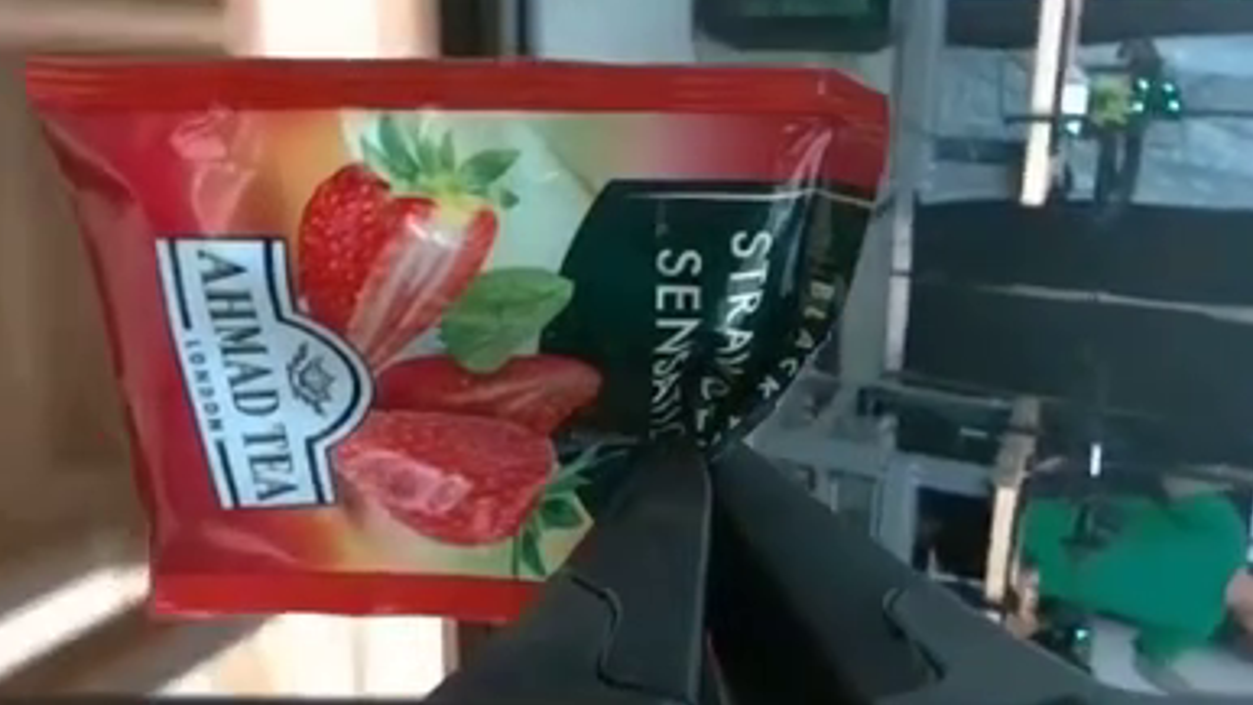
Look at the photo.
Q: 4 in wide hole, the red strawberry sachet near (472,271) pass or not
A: yes
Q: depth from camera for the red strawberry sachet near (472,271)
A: about 98 mm
